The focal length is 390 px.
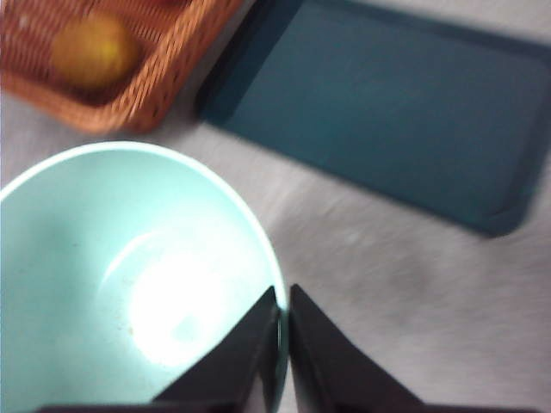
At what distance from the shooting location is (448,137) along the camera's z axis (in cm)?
28.0

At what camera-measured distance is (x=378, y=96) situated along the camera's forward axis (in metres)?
0.30

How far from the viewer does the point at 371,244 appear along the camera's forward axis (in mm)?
268

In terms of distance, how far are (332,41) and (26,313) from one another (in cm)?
29.2

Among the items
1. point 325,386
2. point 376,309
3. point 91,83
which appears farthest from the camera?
point 91,83

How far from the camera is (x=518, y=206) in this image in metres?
0.25

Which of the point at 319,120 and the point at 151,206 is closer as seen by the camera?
the point at 151,206

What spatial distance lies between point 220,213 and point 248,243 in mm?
16

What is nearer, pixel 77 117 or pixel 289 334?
pixel 289 334

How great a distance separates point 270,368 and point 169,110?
0.955 feet

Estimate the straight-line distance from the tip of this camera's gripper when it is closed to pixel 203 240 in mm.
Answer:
58

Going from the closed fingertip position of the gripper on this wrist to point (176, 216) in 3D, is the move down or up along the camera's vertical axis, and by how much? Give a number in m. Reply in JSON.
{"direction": "up", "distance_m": 0.025}

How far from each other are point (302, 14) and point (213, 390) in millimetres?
346

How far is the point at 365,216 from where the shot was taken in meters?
0.28

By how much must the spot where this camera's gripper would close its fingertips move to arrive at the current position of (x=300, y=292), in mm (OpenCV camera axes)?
(4, -4, -8)

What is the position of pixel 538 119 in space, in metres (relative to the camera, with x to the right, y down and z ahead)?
(0.178, -0.060, 0.271)

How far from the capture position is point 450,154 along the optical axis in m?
0.28

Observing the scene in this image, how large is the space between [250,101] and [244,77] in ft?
0.09

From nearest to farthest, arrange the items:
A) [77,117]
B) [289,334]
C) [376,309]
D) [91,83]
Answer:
[289,334] < [376,309] < [77,117] < [91,83]

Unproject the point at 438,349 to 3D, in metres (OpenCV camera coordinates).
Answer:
(0.095, 0.088, 0.238)

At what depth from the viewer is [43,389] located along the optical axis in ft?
0.49

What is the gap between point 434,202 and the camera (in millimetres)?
265

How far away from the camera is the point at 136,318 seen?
171 mm

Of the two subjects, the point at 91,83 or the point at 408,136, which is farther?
the point at 91,83

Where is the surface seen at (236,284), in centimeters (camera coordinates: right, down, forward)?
(-2.0, 3.3, 16.4)

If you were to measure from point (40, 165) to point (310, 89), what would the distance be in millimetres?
228

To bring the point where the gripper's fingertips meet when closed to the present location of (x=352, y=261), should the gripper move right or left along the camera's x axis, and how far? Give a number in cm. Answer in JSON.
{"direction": "right", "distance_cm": 4.7}
